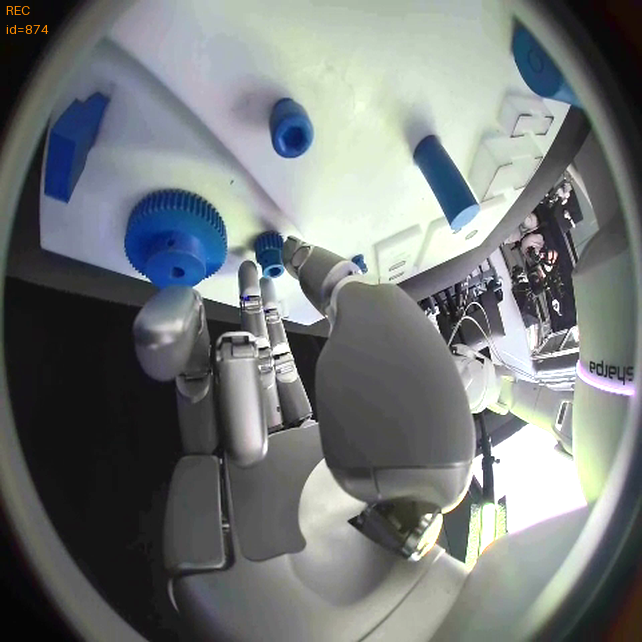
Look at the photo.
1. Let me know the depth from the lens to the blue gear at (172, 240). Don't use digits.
Seven centimetres
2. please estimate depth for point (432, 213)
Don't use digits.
Fourteen centimetres
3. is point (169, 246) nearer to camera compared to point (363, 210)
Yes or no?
Yes
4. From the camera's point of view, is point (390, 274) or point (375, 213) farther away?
Point (390, 274)
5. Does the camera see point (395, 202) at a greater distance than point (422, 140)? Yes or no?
Yes
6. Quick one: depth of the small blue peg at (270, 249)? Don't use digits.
Eleven centimetres
